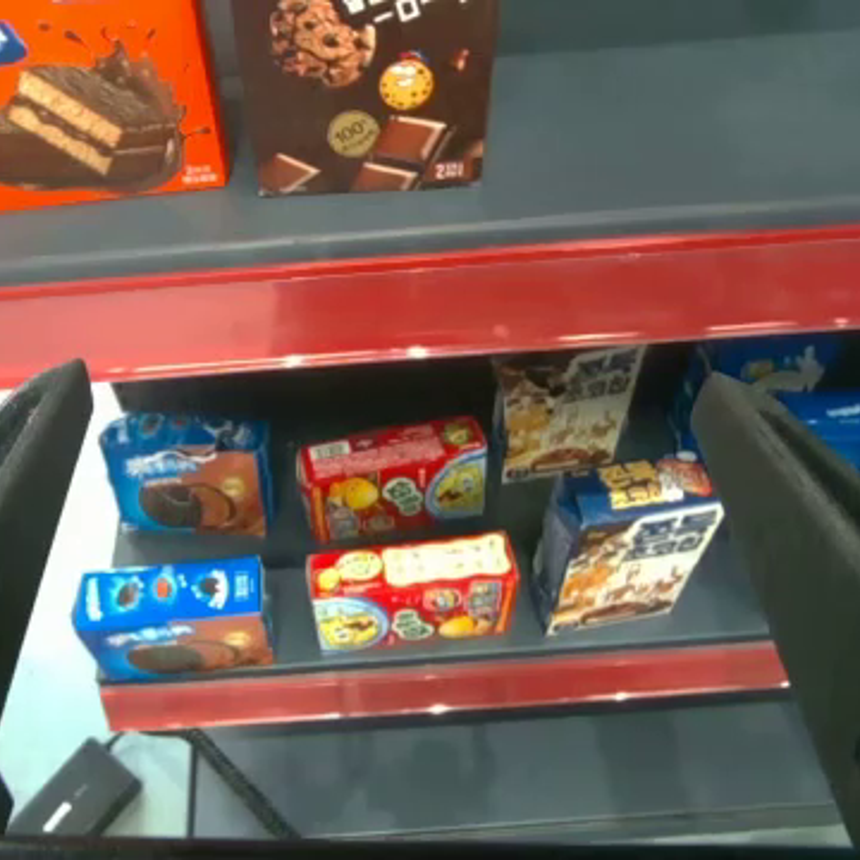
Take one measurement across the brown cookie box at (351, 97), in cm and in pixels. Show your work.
Actual size ≈ 8.3 cm
Edge pixels: (244, 97), (488, 97)
Apparent size = 488 − 244 = 244 px
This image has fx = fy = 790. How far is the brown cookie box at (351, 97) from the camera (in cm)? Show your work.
Depth = focal length × actual size ÷ apparent size = 790 × 8.3 ÷ 244 = 26.9 cm
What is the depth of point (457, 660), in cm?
58.7
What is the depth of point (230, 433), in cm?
58.7
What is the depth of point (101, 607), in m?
0.553
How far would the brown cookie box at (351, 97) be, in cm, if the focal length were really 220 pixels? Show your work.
Depth = focal length × actual size ÷ apparent size = 220 × 8.3 ÷ 244 = 7.5 cm
